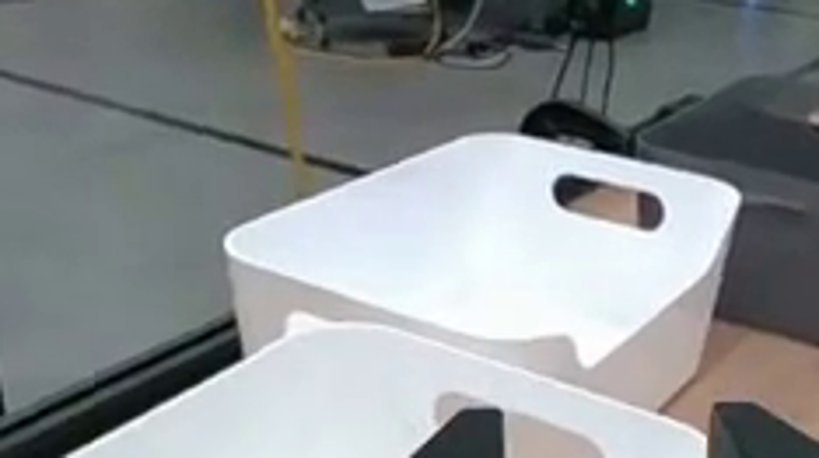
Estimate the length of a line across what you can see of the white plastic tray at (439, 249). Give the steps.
Actual span: about 18.8 cm
Edges: (246, 224), (717, 291)
Span in pixels = sqrt((717 - 246)^2 + (291 - 224)^2) = 476 px
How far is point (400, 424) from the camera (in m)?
0.343
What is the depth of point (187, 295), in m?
2.511
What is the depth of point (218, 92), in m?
4.055
